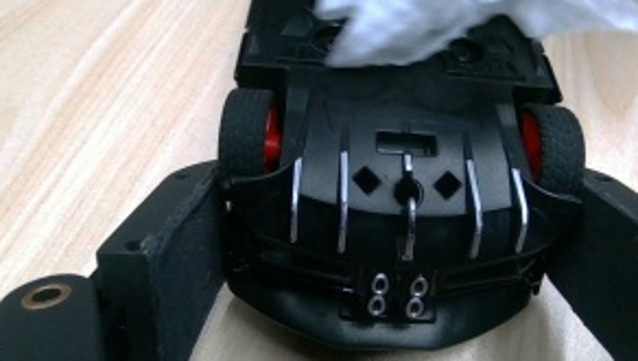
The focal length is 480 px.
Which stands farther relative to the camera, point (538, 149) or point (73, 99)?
point (73, 99)

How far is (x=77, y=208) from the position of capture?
0.410 feet

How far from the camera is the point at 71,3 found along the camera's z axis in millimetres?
166

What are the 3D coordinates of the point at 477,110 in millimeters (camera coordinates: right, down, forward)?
(27, -12, 80)

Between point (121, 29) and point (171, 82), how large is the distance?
0.032 meters

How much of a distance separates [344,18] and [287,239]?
0.044 meters

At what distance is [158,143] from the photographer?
0.134 metres

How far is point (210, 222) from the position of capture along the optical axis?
7.9 cm

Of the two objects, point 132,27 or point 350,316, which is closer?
point 350,316

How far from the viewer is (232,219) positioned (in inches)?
3.27

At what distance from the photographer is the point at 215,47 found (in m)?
0.152

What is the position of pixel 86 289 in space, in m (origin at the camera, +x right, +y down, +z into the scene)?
(-0.028, 0.013, 0.059)

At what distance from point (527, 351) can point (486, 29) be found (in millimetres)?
68

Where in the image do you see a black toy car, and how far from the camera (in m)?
(405,193), 0.072 m

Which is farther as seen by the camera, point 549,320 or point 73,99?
point 73,99

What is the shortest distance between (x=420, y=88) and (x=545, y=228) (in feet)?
0.102

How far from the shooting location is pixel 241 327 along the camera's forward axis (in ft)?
0.353

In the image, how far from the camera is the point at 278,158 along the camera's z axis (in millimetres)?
80
